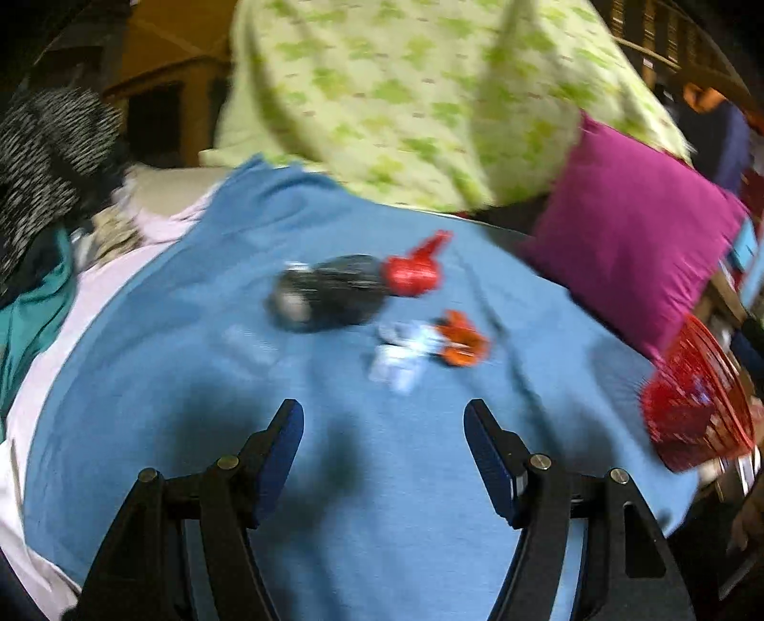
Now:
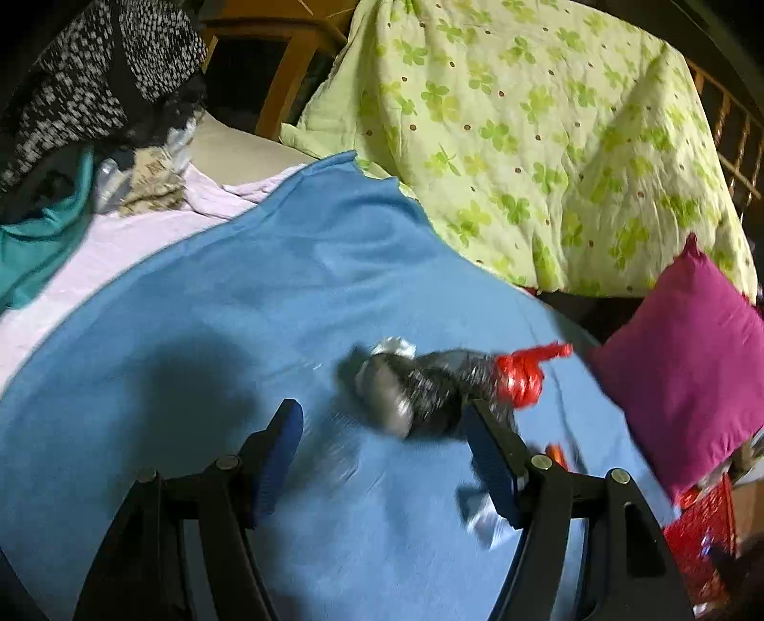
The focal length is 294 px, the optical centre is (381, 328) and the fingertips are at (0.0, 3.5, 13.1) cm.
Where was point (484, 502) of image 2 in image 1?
[383, 358]
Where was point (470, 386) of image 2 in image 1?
[349, 275]
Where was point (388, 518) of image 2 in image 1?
[309, 382]
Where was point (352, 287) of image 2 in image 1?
[274, 249]
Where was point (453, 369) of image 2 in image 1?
[337, 269]
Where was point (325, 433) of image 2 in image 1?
[254, 336]
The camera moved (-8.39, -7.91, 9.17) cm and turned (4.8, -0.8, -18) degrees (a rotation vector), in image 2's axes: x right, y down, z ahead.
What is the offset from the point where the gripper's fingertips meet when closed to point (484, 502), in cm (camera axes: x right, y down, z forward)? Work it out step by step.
In image 1: (383, 358)
Lens distortion: too large to triangulate
Estimated depth ≈ 18.5 cm
Right of the camera ≈ 7.9 cm
Down from the camera ≈ 13.2 cm
From the fingertips = (right, down, depth) - fingertips = (7.9, 13.2, 18.5) - (0.0, 3.5, 13.1) = (7.9, 9.7, 5.4) cm
Between the fingers? no
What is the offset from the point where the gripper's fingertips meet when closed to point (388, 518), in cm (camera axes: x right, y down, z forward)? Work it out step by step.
In image 1: (309, 382)
Lens distortion: too large to triangulate
Estimated depth ≈ 16.3 cm
Right of the camera ≈ 0.5 cm
Down from the camera ≈ 12.4 cm
From the fingertips = (right, down, depth) - fingertips = (0.5, 12.4, 16.3) - (0.0, 3.5, 13.1) = (0.5, 8.9, 3.2) cm
Between the fingers? no
